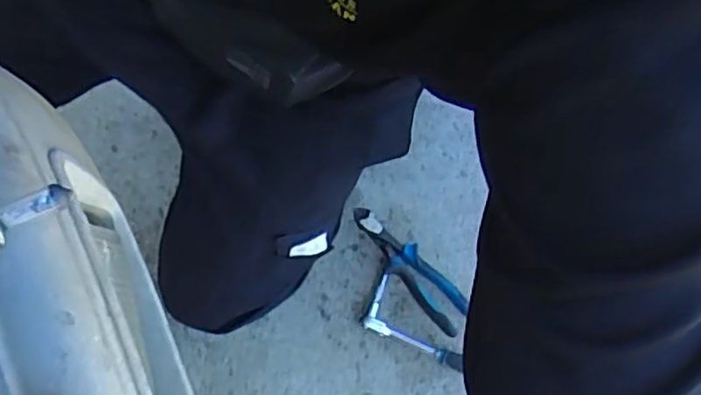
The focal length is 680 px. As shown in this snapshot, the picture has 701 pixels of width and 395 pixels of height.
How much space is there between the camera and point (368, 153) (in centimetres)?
68.1

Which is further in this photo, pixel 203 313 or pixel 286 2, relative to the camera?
pixel 203 313

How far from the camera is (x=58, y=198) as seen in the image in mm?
333

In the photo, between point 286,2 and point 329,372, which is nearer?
point 286,2

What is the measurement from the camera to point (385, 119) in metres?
0.68

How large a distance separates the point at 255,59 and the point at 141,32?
0.12 meters

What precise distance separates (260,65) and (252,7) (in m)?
0.12

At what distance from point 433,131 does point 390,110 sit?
0.29 metres

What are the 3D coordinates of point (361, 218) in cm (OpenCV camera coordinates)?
(1.4, 2.8, 89.9)

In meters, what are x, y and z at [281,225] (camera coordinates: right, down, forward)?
(-0.072, 0.030, 0.710)

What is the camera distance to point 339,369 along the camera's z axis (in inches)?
34.62

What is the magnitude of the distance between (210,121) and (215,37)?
9.0 centimetres

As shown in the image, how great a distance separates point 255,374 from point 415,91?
430 mm

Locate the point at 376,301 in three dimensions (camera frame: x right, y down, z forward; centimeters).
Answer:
(3.4, 13.5, 89.0)

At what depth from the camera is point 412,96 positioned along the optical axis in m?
0.69

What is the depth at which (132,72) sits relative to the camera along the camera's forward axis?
65.0 centimetres

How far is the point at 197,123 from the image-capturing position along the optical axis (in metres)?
0.67

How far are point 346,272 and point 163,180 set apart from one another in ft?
0.92

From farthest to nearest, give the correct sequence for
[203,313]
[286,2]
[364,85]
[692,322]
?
[203,313], [364,85], [286,2], [692,322]

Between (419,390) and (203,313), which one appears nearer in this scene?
(203,313)

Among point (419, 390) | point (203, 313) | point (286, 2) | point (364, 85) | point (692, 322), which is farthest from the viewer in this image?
point (419, 390)

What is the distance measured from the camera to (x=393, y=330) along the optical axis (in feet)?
2.87

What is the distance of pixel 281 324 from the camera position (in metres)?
0.89
